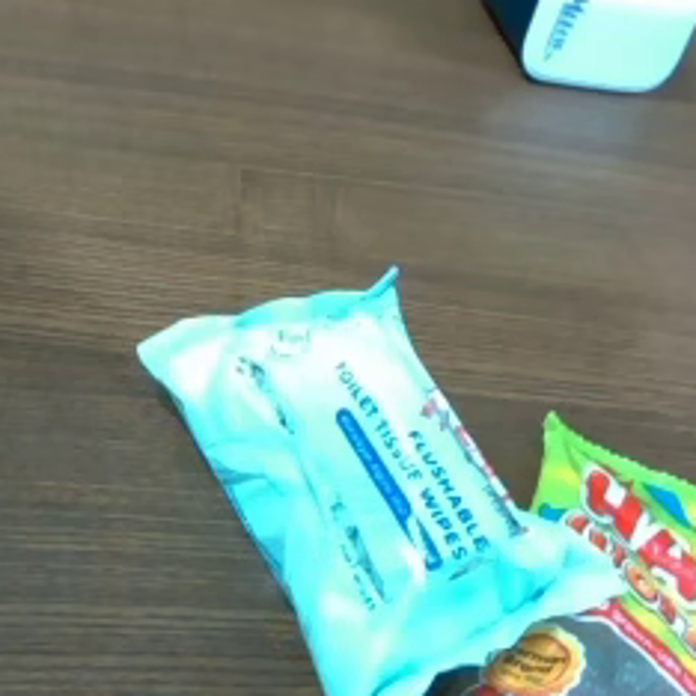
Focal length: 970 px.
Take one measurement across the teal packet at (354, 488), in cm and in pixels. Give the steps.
Real size ≈ 11.1 cm
Edges: (229, 317), (482, 662)
Size in the image = √((482 - 229)² + (662 - 317)²) = 428 px
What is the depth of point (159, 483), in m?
0.272
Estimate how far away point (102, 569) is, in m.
0.249
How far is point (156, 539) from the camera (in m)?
0.259
